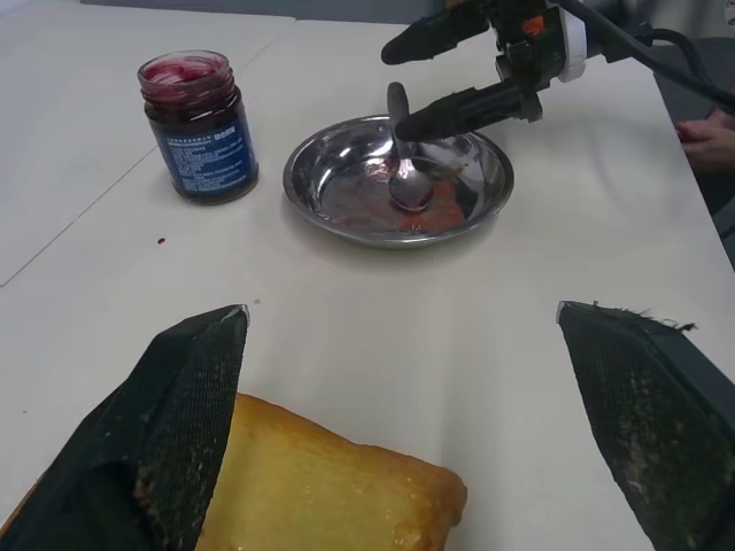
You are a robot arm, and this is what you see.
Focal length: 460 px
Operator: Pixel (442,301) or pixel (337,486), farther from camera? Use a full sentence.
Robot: When pixel (442,301) and pixel (337,486) are compared by camera distance, the farther is pixel (442,301).
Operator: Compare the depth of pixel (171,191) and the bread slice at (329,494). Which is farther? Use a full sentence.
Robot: In terms of distance to the camera, between pixel (171,191) and the bread slice at (329,494) the larger belongs to pixel (171,191).
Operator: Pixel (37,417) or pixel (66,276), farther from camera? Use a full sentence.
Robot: Comparing pixel (66,276) and pixel (37,417), the more distant object is pixel (66,276).
